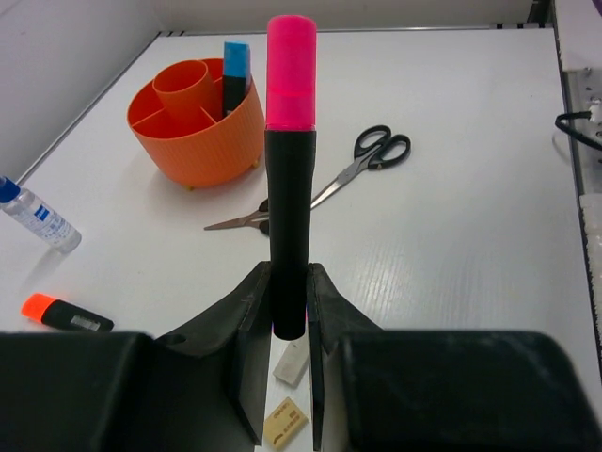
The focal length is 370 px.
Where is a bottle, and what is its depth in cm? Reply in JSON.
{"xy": [20, 202], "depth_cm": 37.1}
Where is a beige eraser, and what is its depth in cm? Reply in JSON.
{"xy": [287, 419], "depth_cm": 27.8}
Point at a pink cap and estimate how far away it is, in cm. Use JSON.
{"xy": [292, 33], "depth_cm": 10.2}
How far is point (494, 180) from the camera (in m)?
0.39
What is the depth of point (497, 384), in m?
0.03
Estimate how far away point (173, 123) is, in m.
0.41
